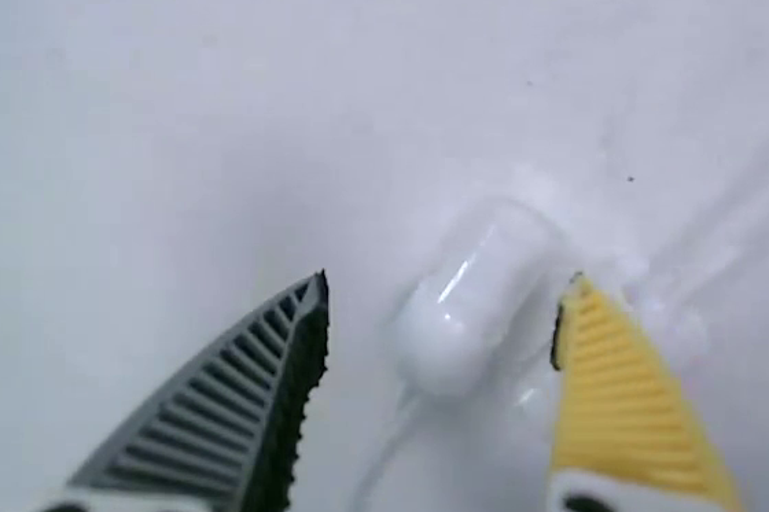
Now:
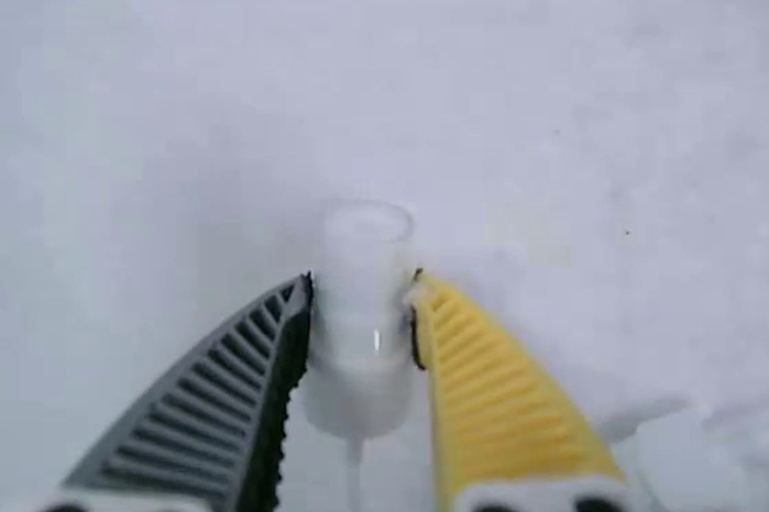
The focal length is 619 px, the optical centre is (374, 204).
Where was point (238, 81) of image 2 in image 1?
[186, 84]
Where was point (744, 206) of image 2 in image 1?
[761, 115]
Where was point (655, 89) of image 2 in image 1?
[633, 2]
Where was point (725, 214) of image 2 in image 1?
[740, 128]
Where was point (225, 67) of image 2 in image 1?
[171, 72]
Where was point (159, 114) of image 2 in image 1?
[117, 135]
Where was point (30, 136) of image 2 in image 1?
[0, 182]
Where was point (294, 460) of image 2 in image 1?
[331, 469]
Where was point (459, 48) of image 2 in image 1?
[407, 0]
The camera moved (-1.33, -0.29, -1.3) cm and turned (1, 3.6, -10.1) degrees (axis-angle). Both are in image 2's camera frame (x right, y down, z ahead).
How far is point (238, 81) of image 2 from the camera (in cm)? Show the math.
In image 1: (186, 84)
Lens distortion: small
Corrected for the turn = (186, 84) rotated by (-1, -3.6, 10.1) degrees = (167, 58)
Shift in x = 167 - 238 = -71 px
Pixels from centre = 167 - 374 = -207 px
Depth = (focal length × move right - pixels from centre × move ahead) / shift = (619 × (-1.33) - (-207) × (-1.3)) / (-71) = (-823.27 - 269.1) / (-71) = -1092.37 / (-71) = 15.4 cm
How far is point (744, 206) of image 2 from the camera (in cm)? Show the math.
In image 1: (761, 115)
Lens distortion: small
Corrected for the turn = (761, 115) rotated by (-1, -3.6, 10.1) degrees = (717, 192)
Shift in x = 717 - 744 = -27 px
Pixels from centre = 717 - 374 = 343 px
Depth = (focal length × move right - pixels from centre × move ahead) / shift = (619 × (-1.33) - 343 × (-1.3)) / (-27) = (-823.27 - (-445.9)) / (-27) = -377.37 / (-27) = 14.0 cm
